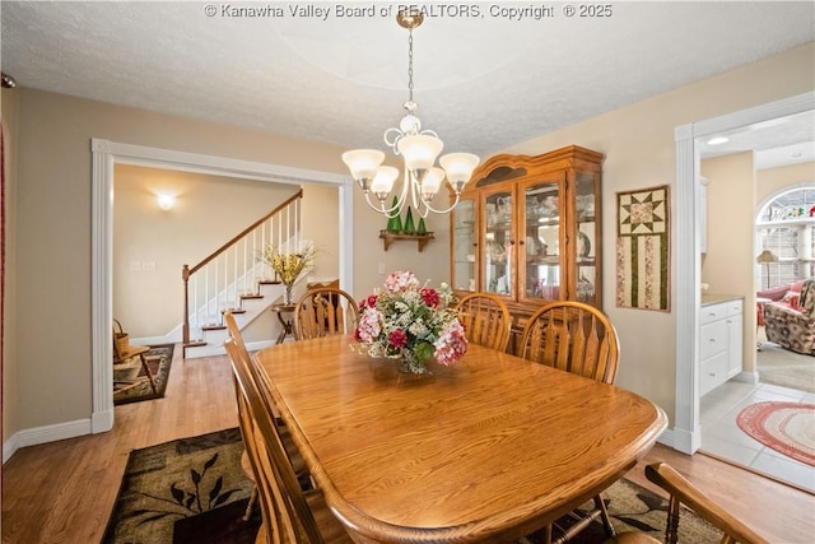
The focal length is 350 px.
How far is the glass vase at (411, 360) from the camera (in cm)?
146.1
